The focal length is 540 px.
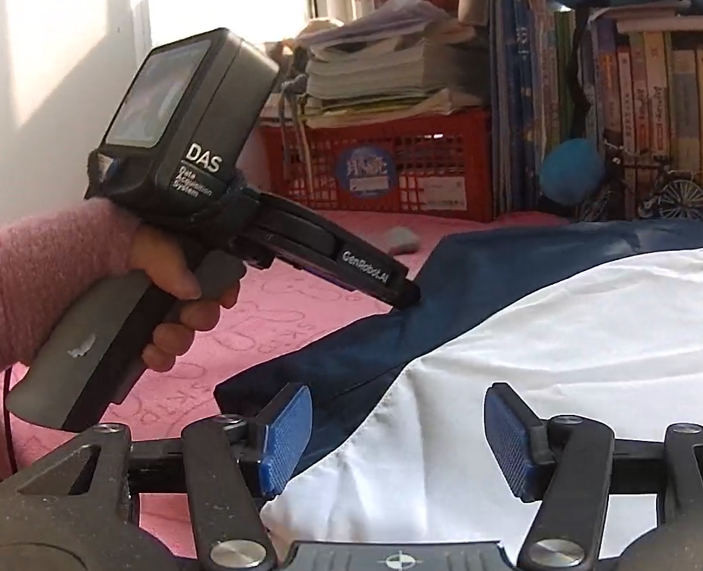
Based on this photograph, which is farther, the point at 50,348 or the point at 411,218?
the point at 411,218

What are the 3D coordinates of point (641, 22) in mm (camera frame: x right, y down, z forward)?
(314, -290, 483)

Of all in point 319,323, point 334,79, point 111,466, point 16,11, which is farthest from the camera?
point 334,79

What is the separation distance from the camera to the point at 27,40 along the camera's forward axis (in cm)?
51.0

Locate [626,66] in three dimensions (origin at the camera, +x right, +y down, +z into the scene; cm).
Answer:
(30.5, -24.7, 51.6)

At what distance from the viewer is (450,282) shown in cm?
29.7

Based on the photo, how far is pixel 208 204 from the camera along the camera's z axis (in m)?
0.19

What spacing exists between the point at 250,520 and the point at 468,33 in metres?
0.63

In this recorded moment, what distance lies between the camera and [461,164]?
2.078 ft

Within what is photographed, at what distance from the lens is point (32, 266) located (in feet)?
0.60

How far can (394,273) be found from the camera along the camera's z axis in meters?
0.25

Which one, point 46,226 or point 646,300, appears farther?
point 646,300

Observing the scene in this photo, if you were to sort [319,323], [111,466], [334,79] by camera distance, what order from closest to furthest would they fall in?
[111,466]
[319,323]
[334,79]

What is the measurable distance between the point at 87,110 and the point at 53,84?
58mm

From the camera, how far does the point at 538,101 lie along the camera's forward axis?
0.57 metres

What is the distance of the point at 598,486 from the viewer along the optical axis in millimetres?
68

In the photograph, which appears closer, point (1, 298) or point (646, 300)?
point (1, 298)

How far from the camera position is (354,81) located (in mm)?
642

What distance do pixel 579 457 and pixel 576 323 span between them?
15.9cm

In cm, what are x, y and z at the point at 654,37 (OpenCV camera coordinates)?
(33.1, -27.5, 48.7)

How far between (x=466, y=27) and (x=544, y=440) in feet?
1.96

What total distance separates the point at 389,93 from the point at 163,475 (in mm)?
582

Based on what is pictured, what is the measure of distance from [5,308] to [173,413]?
0.14 metres
